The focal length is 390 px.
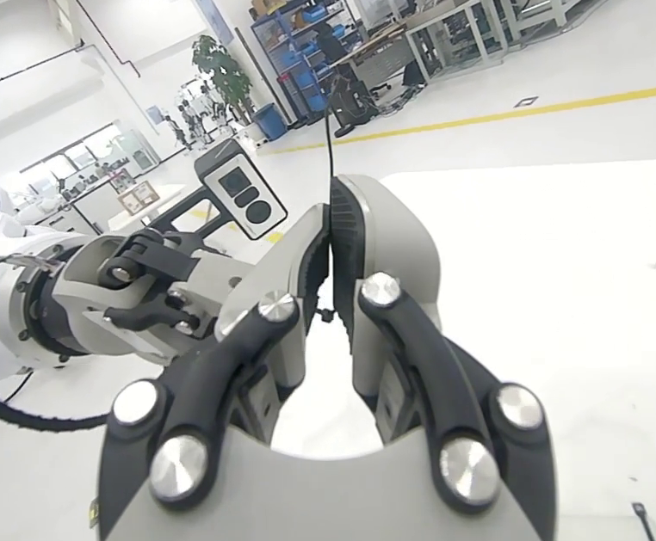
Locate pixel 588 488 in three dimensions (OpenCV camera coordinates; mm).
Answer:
(159, 128, 264)

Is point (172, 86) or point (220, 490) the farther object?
point (172, 86)

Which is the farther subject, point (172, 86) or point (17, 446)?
point (172, 86)

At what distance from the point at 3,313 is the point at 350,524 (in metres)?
0.250

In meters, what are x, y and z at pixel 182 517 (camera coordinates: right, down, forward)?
(-0.020, 0.033, 0.062)

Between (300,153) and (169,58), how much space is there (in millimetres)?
3634

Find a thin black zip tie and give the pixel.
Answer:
(331,151)

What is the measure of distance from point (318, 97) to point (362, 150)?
5.409 feet

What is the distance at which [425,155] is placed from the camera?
8.452 feet

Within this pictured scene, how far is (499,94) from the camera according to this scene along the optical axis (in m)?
2.724

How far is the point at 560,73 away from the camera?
247.4cm

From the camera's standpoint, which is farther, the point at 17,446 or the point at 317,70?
the point at 317,70

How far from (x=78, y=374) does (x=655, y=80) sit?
12.293ft

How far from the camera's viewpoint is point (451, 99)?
3.184 m

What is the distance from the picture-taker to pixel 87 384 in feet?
7.945

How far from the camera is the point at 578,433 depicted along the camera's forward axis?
11.31 inches

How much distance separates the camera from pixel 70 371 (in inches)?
106.27

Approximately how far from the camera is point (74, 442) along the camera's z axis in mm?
2012
